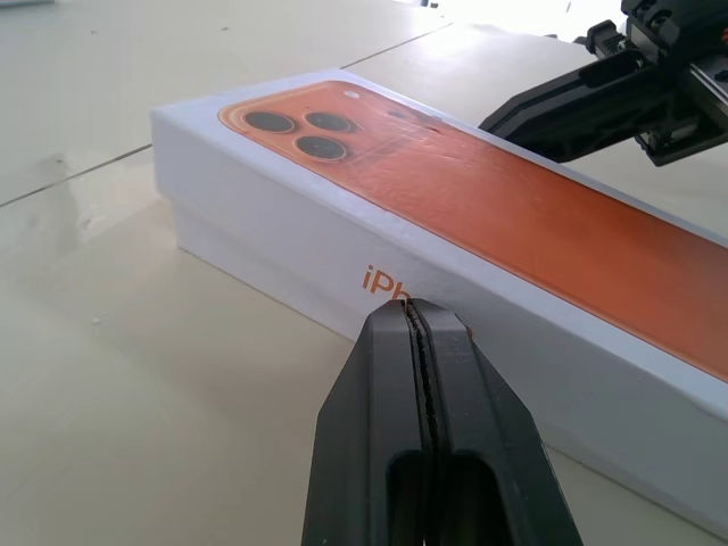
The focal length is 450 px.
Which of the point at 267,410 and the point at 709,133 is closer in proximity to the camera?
the point at 267,410

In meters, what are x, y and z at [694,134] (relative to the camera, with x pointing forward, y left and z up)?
(0.165, -0.123, 0.052)

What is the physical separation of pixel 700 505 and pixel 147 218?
7.50 inches

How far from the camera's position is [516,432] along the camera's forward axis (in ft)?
0.201

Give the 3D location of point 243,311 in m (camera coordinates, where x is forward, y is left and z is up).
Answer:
(0.141, 0.038, -0.011)

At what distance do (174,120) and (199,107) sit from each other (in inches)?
0.48

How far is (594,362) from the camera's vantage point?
9.0 cm

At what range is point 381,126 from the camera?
148 millimetres

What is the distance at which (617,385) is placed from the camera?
3.58 inches

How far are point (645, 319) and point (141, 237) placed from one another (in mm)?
159

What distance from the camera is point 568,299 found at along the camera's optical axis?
0.096m

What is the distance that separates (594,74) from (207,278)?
153 mm

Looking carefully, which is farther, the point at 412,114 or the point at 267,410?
the point at 412,114

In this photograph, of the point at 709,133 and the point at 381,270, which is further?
the point at 709,133

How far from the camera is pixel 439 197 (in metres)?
0.118

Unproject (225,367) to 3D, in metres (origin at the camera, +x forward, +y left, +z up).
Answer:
(0.124, 0.038, -0.026)

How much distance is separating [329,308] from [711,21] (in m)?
0.151

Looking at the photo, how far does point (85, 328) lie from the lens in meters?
0.128

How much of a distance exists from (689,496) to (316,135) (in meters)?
0.130

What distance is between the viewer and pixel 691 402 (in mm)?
85

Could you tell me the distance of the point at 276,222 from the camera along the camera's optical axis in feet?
0.382
